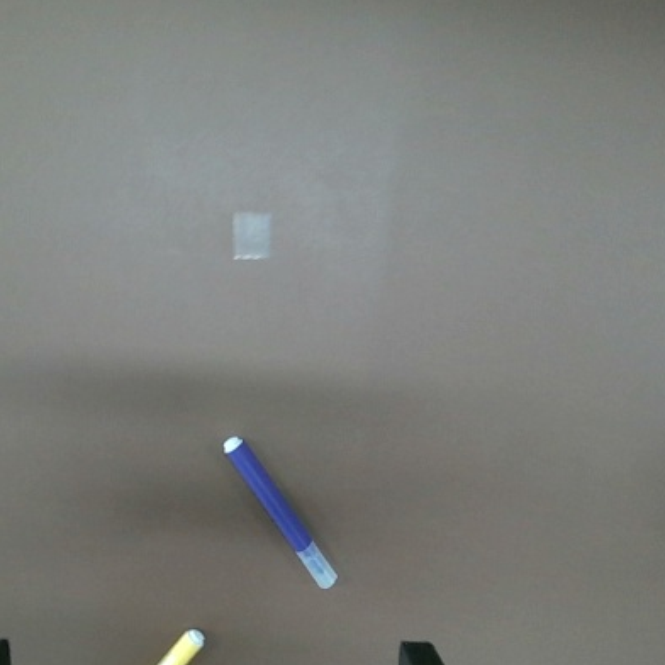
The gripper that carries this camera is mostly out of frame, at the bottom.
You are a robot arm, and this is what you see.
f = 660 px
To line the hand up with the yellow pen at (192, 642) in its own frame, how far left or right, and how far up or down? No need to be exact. left: 3 cm and down: 14 cm
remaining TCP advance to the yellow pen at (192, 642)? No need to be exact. approx. 32 cm
